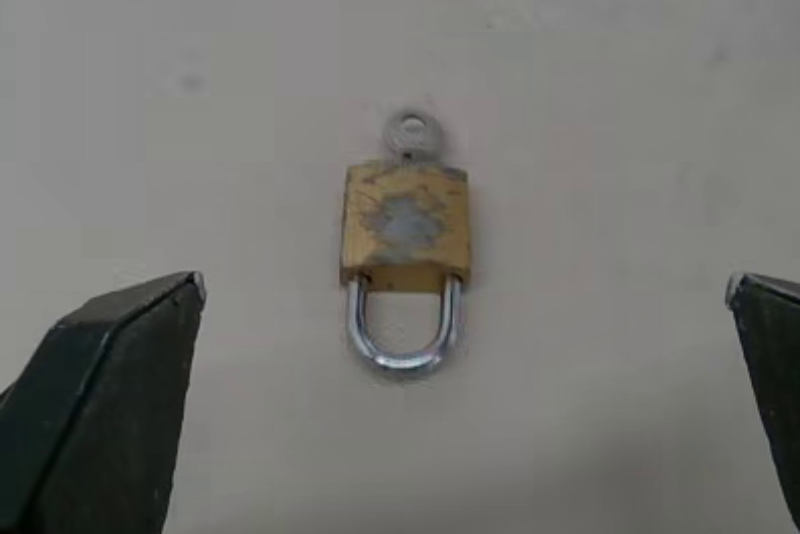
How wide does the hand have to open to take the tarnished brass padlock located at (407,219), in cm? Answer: about 2.3 centimeters
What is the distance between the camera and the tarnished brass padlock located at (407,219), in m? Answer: about 0.145 meters
